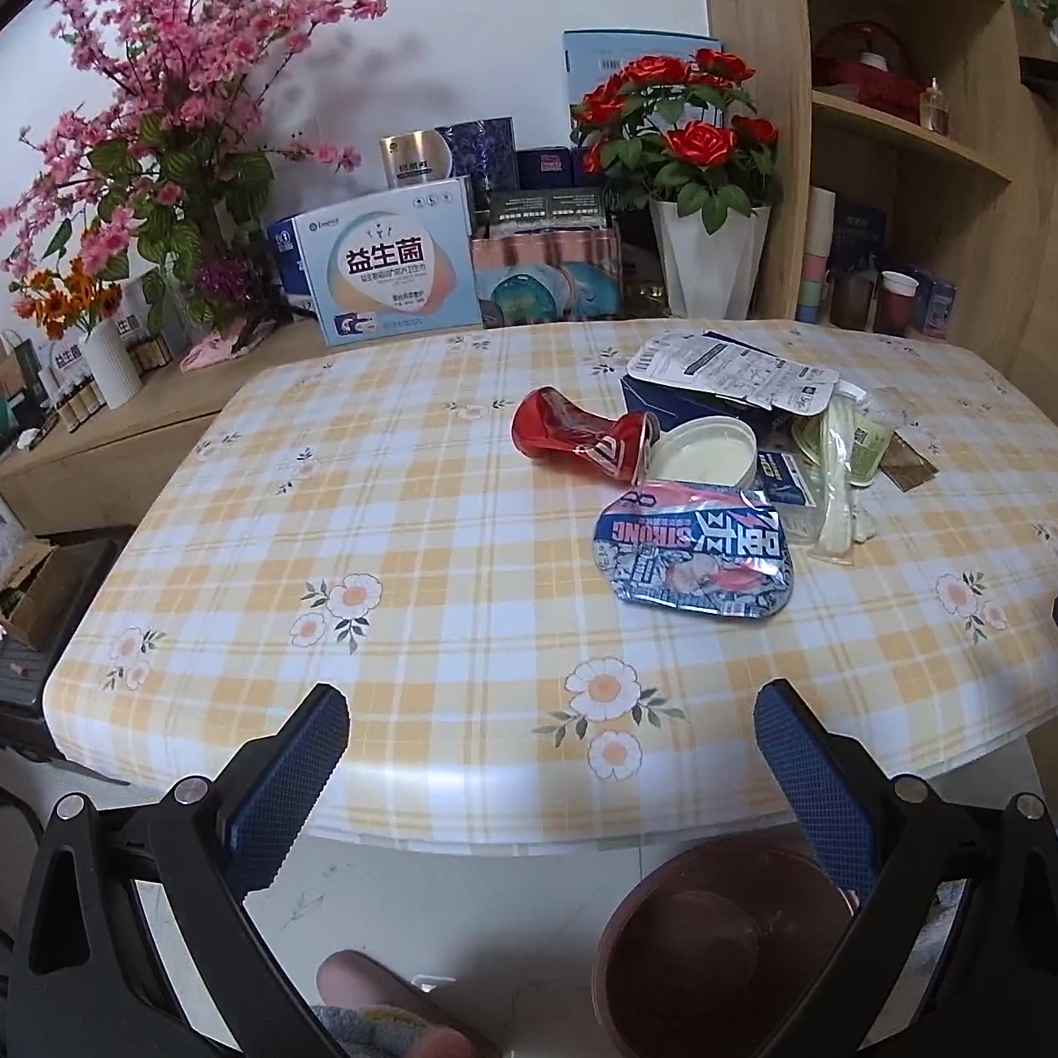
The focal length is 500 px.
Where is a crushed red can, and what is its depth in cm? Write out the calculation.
Position in the image: (548, 427)
Edge pixels: (515, 415), (648, 450)
Span in the image = sqrt((648 - 515)^2 + (450 - 415)^2) = 138 px
Actual span ≈ 10.0 cm
Distance = focal length * actual span / span in the image = 500 * 10.0 / 138 = 36.2 cm
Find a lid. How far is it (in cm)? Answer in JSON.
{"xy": [714, 449], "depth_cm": 34.8}
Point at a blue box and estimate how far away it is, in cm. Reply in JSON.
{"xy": [389, 266], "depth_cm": 64.6}
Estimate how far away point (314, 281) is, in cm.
65.3
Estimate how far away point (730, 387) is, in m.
0.345
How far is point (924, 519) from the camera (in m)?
0.326
